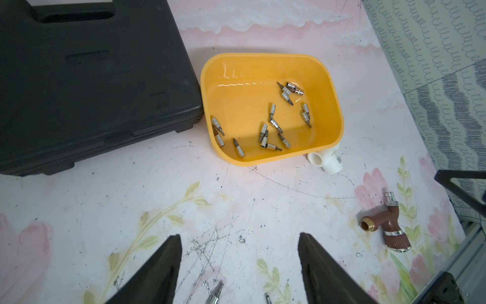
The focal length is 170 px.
**Question:** How far should you strafe to line up with the brown tap @ (389, 226), in mm? Answer in JSON. Use signs: + is right.
**Answer:** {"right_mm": 309}

**Question:** Operator question: how far should I jog the arm left/right and up/down to center on the black tool case @ (92, 78), in mm? Answer in JSON. Use signs: + is right and down.
**Answer:** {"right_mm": -172, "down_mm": -66}

**Question:** Advance the TCP 360 millimeters along its approach direction: would it remain short of the black tool case @ (92, 78)? Answer in JSON.
**Answer:** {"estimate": false}

**Question:** Is the brown tap @ (389, 226) still farther away than 400 millimeters along the line the tool tip is pointing? Answer in JSON.
**Answer:** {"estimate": false}

